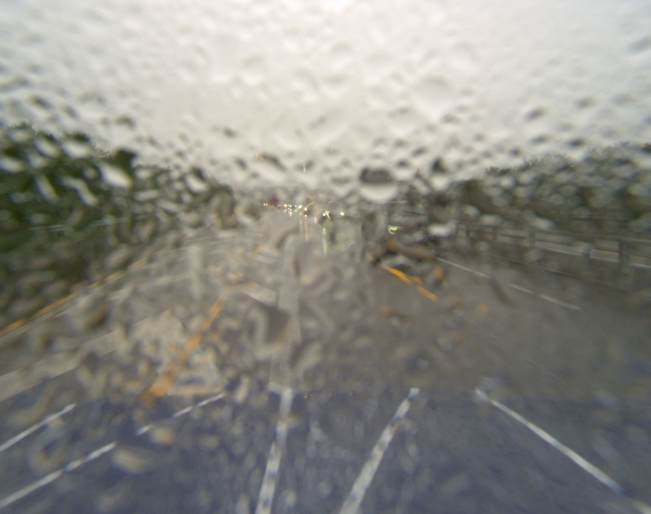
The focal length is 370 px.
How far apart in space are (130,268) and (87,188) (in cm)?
2315

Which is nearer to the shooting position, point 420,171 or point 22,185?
point 22,185

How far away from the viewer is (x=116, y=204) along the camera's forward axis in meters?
35.2

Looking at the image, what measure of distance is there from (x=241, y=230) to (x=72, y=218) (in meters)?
14.3

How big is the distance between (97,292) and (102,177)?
26829 mm

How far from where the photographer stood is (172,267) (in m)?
9.83

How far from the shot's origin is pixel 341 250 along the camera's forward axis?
42.8 feet

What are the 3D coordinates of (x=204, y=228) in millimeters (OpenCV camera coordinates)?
(-8870, -2061, 25572)

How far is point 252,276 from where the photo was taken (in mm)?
8569

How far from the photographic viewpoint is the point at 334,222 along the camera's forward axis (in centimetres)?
2907

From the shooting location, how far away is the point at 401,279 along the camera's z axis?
8220mm

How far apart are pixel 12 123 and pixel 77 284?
74.1 ft

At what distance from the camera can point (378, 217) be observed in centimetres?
1198

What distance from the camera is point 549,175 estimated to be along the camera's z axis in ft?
179

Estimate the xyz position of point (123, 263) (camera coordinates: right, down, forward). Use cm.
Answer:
(-607, 20, 1053)

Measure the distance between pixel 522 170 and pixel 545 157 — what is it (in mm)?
5634

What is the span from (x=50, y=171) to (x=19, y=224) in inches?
175

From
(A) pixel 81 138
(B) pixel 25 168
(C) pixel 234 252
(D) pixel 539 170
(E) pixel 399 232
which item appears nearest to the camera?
(E) pixel 399 232

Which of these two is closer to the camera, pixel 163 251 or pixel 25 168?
pixel 163 251

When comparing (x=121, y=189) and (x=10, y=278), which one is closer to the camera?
(x=10, y=278)

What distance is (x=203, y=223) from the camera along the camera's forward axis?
104ft

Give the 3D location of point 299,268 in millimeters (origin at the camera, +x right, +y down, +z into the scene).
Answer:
(-742, 268, 9633)

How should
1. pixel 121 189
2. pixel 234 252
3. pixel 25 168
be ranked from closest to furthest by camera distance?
1. pixel 234 252
2. pixel 25 168
3. pixel 121 189
